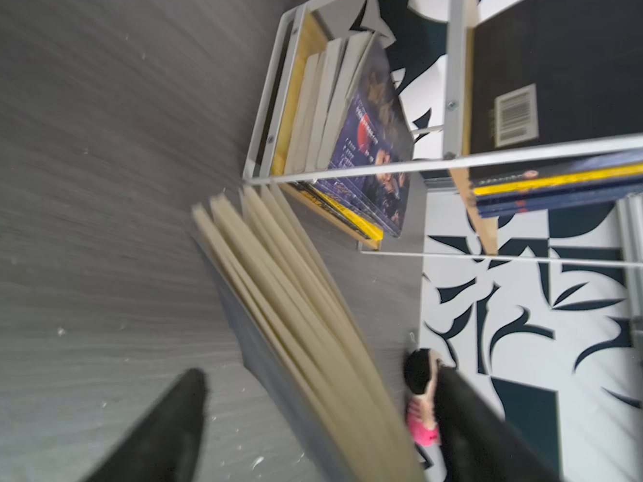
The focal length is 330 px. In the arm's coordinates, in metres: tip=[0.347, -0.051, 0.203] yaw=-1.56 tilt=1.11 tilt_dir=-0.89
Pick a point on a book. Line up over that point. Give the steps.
Book: at (632, 49)
Going straight down, the gripper lands at: (50, 317)
Gap right in the picture ~ 0.183 m
Gap up in the picture ~ 0.152 m
Picture right, in the arm's axes = (cos(yaw), sin(yaw)) = (cos(-1.56), sin(-1.56)) = (0.011, -1.000)
Picture up, in the arm's axes = (-sin(yaw), cos(yaw)) = (1.000, 0.011)
Move = gap right * picture right + gap up * picture up = 0.183 * (0.011, -1.000) + 0.152 * (1.000, 0.011) = (0.154, -0.181) m
Goal = tip + move = (0.347, -0.051) + (0.154, -0.181) = (0.501, -0.232) m
Distance to move = sqrt(0.154**2 + (-0.181)**2) = 0.238 m
Lined up already (within 0.02 m)? 0.238 >= 0.02, so no
